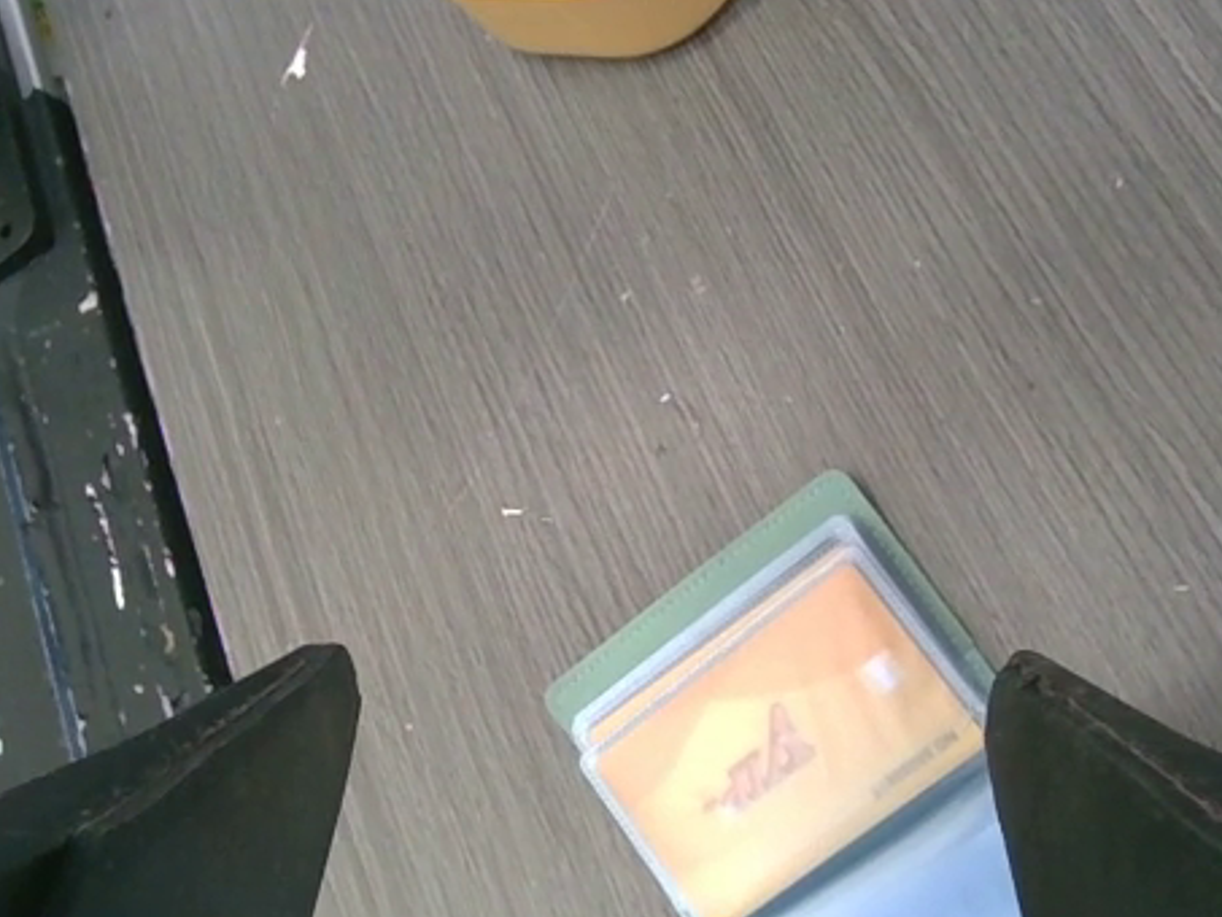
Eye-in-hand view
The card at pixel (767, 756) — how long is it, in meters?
0.088 meters or so.

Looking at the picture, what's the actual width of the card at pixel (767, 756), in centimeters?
Roughly 6.0 centimeters.

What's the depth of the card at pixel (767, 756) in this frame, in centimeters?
The card at pixel (767, 756) sits about 28.7 centimeters away.

